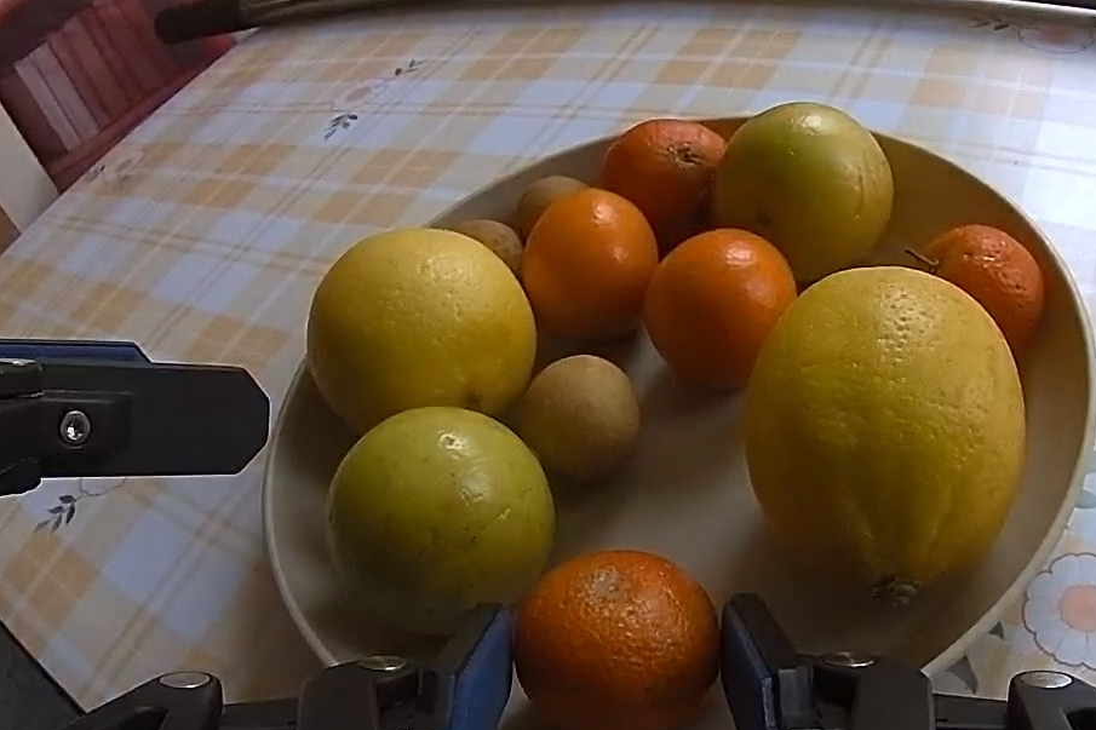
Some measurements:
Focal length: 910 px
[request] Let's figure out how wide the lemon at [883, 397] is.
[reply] 0.052 m
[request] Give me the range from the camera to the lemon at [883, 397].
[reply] The camera is 0.144 m from the lemon at [883, 397].
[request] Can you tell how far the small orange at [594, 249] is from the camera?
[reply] The depth is 0.223 m.
